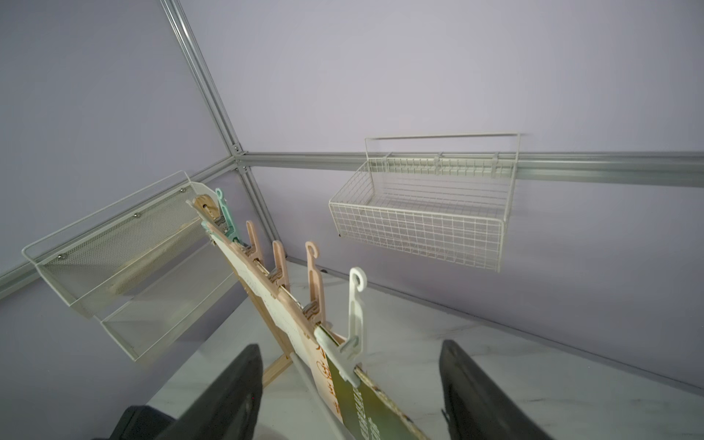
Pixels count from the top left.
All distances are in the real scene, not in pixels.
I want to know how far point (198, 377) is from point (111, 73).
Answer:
Approximately 27.7 in
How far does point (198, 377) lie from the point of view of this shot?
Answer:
Approximately 25.4 in
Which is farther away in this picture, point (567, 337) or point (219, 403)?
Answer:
Point (567, 337)
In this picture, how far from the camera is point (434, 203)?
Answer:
Approximately 19.9 in
